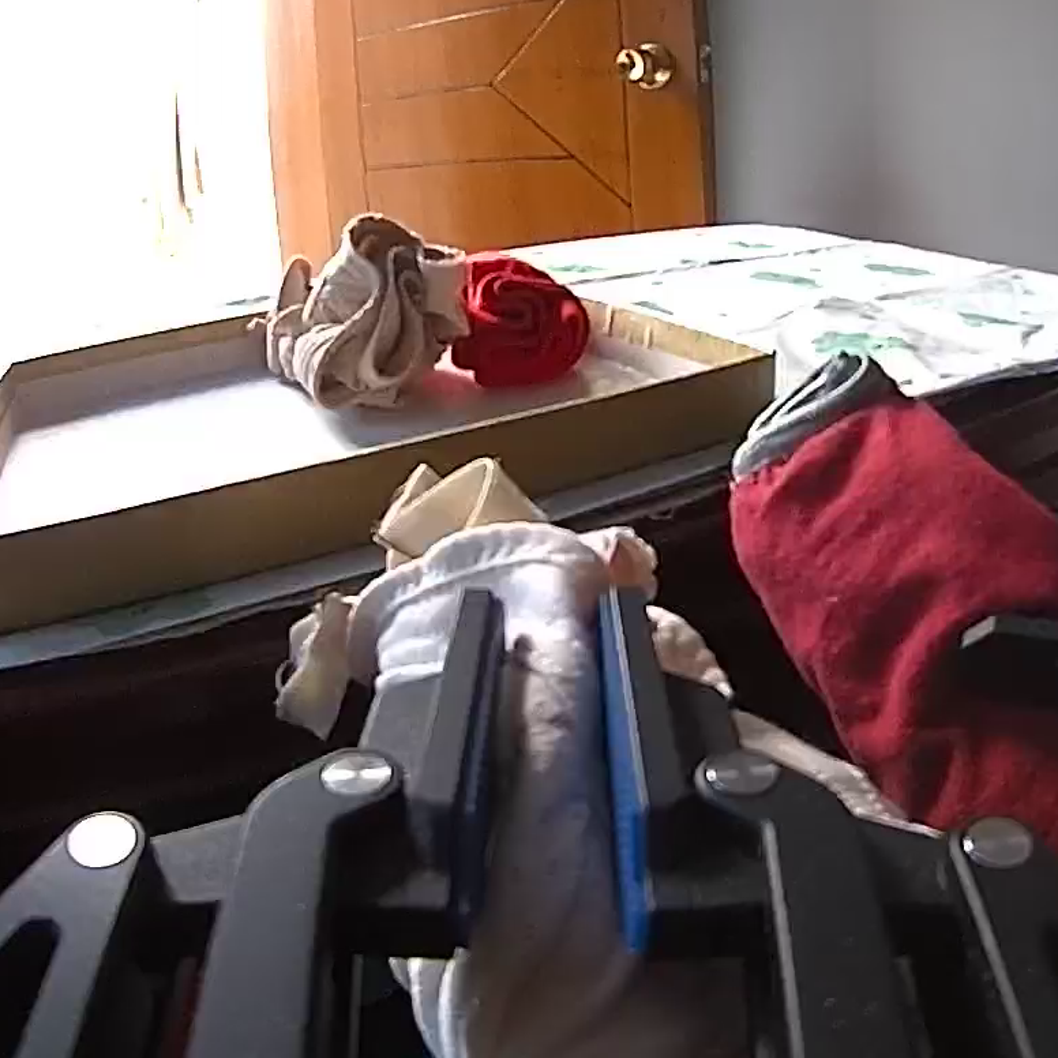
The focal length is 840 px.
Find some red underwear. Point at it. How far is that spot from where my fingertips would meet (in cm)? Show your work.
Where the fingertips would meet: pixel (551, 629), depth ≈ 13.1 cm
Red underwear: pixel (522, 325), depth ≈ 38.3 cm
Ahead = object depth - fingertip depth = 38.3 - 13.1 = 25.2 cm
Right of the fingertips ≈ -1.4 cm
Down from the fingertips ≈ -7.4 cm
Total distance = √(ahead² + right² + down²) = √(25.2² + (-1.4)² + (-7.4)²) = 26.3 cm
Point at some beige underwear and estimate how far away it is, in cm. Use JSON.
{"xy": [359, 331], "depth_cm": 34.5}
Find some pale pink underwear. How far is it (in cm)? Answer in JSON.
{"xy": [577, 1040], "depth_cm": 7.9}
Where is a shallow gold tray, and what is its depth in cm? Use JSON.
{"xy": [331, 481], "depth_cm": 23.1}
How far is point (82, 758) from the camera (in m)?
0.186
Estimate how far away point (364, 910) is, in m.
0.068
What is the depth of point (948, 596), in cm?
18.2
